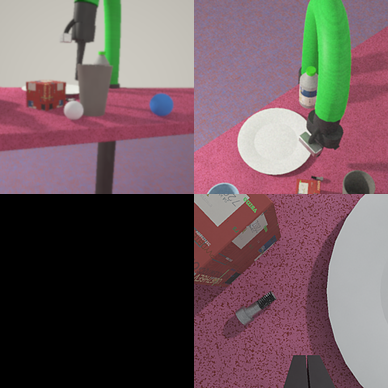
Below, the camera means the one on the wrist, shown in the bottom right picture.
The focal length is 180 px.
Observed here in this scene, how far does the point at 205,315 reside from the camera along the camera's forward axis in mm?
168

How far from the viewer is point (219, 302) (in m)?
0.17

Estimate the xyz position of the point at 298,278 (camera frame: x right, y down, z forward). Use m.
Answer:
(0.007, -0.011, 0.167)

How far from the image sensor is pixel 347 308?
15.2cm

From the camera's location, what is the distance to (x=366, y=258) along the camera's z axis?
156 mm

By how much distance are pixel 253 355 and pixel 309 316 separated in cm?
6.1

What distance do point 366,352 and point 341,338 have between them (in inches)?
1.03

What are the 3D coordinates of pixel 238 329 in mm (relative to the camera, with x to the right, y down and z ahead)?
(-46, 34, 167)

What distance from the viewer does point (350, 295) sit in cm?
15.3

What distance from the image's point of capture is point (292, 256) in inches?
6.58

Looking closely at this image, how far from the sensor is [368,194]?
0.15 meters

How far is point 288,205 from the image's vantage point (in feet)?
0.55

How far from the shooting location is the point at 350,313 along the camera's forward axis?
15.2 cm

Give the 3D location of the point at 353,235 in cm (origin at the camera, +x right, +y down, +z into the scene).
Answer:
(5.3, -4.7, 15.2)
